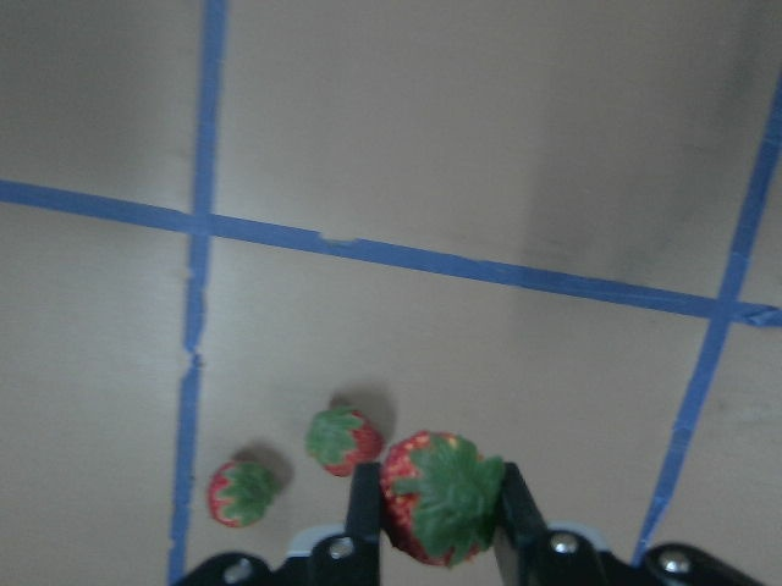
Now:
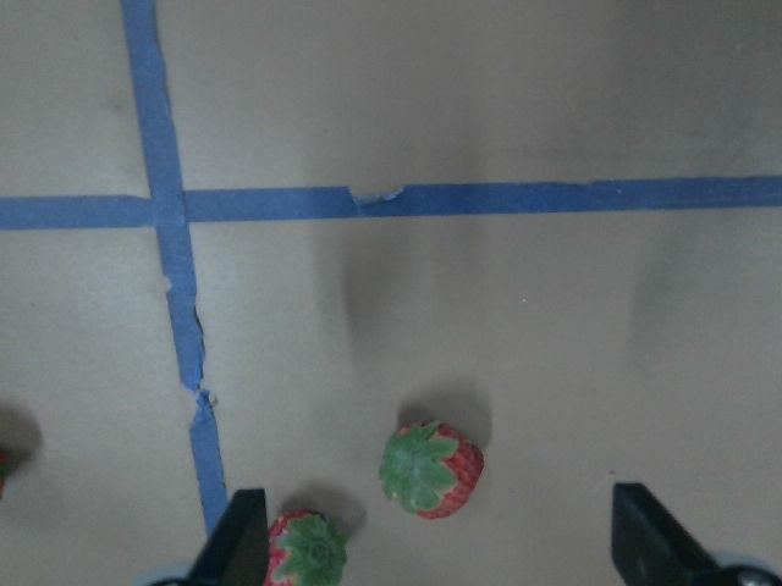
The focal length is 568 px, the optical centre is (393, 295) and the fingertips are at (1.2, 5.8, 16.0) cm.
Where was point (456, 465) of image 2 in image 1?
[358, 437]
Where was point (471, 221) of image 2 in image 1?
[396, 271]
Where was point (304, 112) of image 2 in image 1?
[299, 179]
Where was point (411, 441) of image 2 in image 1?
[331, 414]
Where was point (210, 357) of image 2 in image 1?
[206, 330]
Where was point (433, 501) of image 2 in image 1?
[337, 458]
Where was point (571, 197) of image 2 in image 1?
[464, 267]
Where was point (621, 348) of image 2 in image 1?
[493, 383]
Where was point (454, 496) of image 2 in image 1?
[353, 458]
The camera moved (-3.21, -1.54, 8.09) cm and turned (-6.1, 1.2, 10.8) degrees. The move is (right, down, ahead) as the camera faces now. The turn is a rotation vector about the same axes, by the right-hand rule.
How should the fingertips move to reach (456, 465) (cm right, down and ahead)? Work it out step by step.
In image 1: (358, 437)
Lens distortion: small
Without the rotation = (358, 437) rotated by (6.1, -1.2, -10.8) degrees = (368, 380)
Disparity in x = 368 − 456 = -88 px
Pixels from centre = 368 − 393 = -25 px
Depth = (focal length × move right − pixels from centre × move ahead) ÷ disparity = (568 × (-3.21) − (-25) × 8.09) ÷ (-88) = (-1823.28 − (-202.25)) ÷ (-88) = -1621.03 ÷ (-88) = 18.4 cm
Right of the camera = (x − centre x) × depth ÷ focal length = (456 − 393) × 18.4 ÷ 568 = 2.0 cm
Down from the camera = (y − centre y) × depth ÷ focal length = (465 − 295) × 18.4 ÷ 568 = 5.5 cm
From the fingertips = (right, down, depth) − fingertips = (2.0, 5.5, 18.4) − (1.2, 5.8, 16.0) = (0.8, -0.3, 2.4) cm
Between the fingers? no
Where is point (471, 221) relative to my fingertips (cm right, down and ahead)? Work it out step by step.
In image 1: (396, 271)
Lens distortion: small
Without the rotation = (396, 271) rotated by (6.1, -1.2, -10.8) degrees = (374, 211)
Disparity in x = 374 − 471 = -97 px
Pixels from centre = 374 − 393 = -19 px
Depth = (focal length × move right − pixels from centre × move ahead) ÷ disparity = (568 × (-3.21) − (-19) × 8.09) ÷ (-97) = (-1823.28 − (-153.71)) ÷ (-97) = -1669.57 ÷ (-97) = 17.2 cm
Right of the camera = (x − centre x) × depth ÷ focal length = (471 − 393) × 17.2 ÷ 568 = 2.4 cm
Down from the camera = (y − centre y) × depth ÷ focal length = (221 − 295) × 17.2 ÷ 568 = -2.2 cm
From the fingertips = (right, down, depth) − fingertips = (2.4, -2.2, 17.2) − (1.2, 5.8, 16.0) = (1.2, -8.0, 1.2) cm
Between the fingers? no
